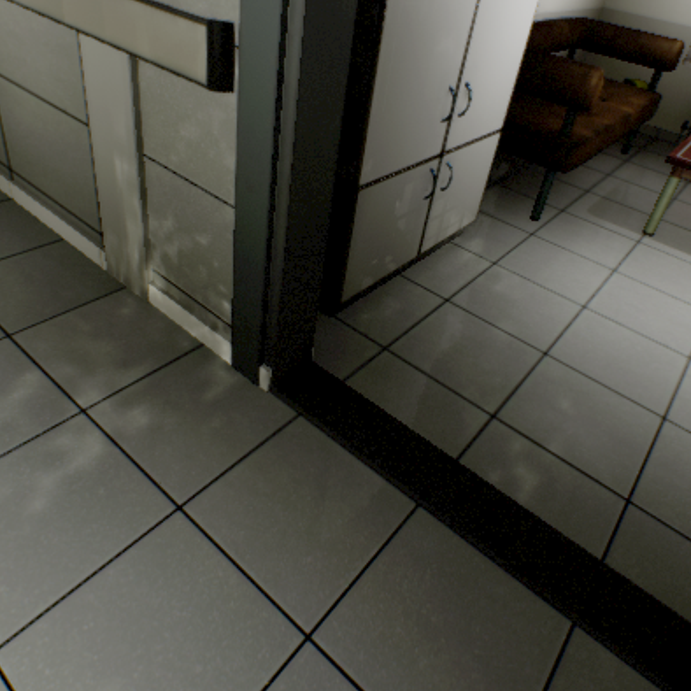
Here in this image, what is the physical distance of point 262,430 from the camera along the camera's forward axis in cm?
194

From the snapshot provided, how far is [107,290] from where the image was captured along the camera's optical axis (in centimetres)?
238

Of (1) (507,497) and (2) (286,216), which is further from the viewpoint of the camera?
(1) (507,497)

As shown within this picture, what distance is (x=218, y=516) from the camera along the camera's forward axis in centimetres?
169

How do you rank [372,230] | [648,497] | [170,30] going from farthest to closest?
1. [372,230]
2. [648,497]
3. [170,30]

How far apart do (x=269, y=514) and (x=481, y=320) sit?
4.38 ft

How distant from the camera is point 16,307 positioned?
7.31 feet

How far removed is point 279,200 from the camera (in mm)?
1592

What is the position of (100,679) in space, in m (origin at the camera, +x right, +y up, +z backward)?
(-0.54, -0.72, -1.38)

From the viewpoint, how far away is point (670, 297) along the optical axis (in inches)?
115

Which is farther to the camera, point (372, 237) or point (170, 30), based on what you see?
point (372, 237)

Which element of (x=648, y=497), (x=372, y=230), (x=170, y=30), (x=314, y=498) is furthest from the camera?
(x=372, y=230)

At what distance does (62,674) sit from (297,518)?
64cm

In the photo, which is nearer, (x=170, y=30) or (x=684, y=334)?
(x=170, y=30)

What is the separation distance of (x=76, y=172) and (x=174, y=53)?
3.36ft

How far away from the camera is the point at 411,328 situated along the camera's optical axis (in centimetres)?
244

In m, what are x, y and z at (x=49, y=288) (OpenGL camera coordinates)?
(-1.22, 0.25, -2.34)

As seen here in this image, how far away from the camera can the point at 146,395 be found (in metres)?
1.99

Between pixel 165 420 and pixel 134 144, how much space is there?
3.12 feet

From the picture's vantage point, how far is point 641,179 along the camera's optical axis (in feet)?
13.9

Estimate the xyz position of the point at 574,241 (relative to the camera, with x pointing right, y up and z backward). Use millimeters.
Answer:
(1375, 638, -3274)

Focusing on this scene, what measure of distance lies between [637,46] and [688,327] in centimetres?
278

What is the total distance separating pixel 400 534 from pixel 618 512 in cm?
73
